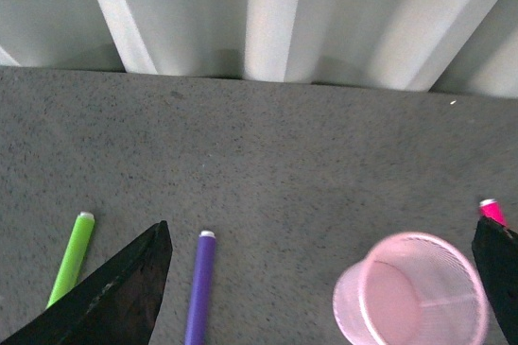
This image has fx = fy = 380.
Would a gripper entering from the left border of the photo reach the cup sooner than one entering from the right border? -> No
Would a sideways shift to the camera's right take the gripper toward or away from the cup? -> Toward
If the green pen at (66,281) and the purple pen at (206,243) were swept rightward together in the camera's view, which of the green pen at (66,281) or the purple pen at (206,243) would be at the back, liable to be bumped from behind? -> The green pen
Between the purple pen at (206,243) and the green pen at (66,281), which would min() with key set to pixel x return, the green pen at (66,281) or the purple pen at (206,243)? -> The green pen
